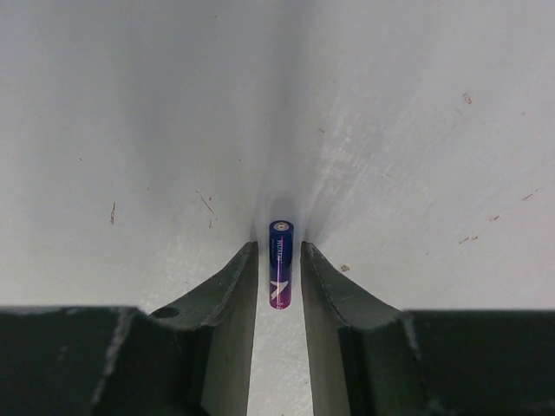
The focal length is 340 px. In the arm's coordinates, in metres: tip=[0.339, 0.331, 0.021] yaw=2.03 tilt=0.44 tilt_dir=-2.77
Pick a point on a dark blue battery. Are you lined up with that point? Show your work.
Dark blue battery: pixel (282, 229)
Where the gripper would land: (278, 248)
Offset right in the picture ≈ 0.002 m
Offset up in the picture ≈ 0.011 m
Picture right, in the arm's axes = (cos(yaw), sin(yaw)) = (cos(2.03), sin(2.03)) = (-0.443, 0.896)
Picture up, in the arm's axes = (-sin(yaw), cos(yaw)) = (-0.896, -0.443)
Move = offset right × picture right + offset up × picture up = 0.002 × (-0.443, 0.896) + 0.011 × (-0.896, -0.443) = (-0.011, -0.003) m
Goal = tip + move = (0.339, 0.331) + (-0.011, -0.003) = (0.328, 0.328) m
Length of the move = √((-0.011)² + (-0.003)²) = 0.011 m
Lined up (within 0.02 m)? 0.011 < 0.02, so yes
